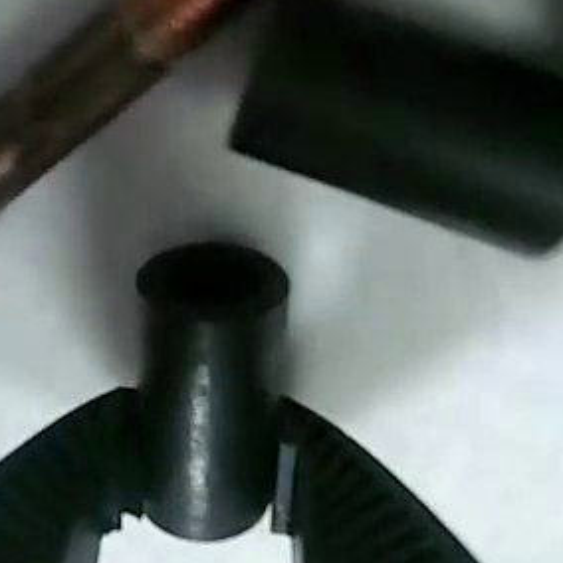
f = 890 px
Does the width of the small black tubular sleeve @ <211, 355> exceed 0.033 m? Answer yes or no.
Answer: no
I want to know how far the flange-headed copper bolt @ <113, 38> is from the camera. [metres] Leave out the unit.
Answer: 0.089
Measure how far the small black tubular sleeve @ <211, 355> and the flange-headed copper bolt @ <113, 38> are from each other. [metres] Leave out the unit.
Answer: 0.037
